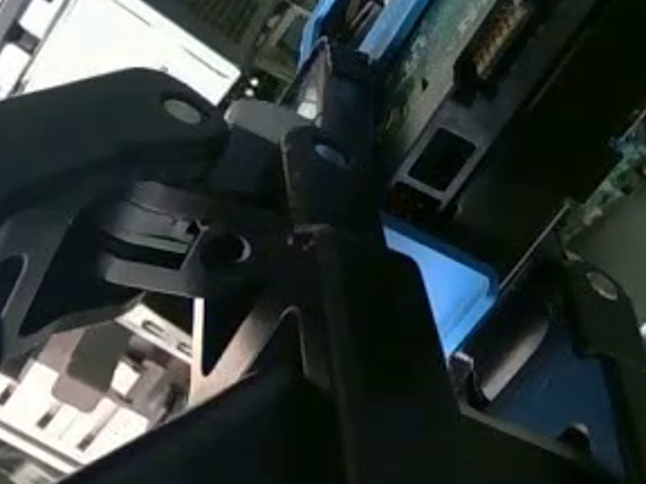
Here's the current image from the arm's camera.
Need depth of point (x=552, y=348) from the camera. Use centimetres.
Approx. 11.7 cm

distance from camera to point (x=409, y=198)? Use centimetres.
Approx. 12.8 cm

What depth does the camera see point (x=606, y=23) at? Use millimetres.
Approx. 112 mm

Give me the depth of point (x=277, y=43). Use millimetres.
Approx. 531 mm

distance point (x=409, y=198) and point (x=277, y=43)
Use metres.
Approx. 0.420 m

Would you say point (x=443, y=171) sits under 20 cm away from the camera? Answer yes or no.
Yes

